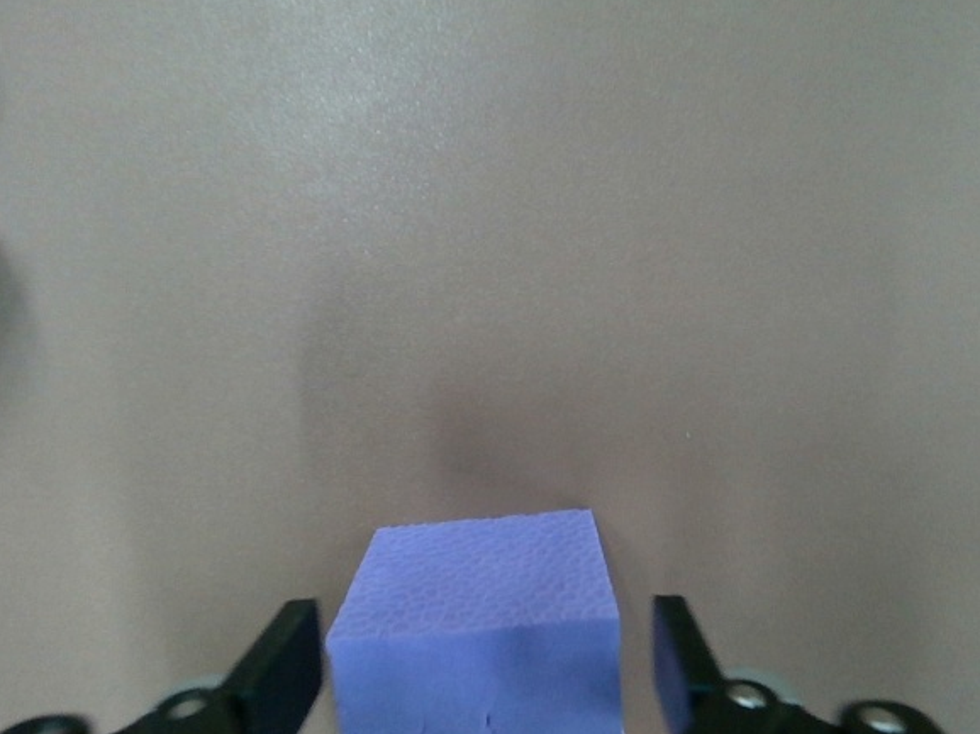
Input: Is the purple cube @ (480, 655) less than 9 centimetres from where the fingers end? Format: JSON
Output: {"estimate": true}
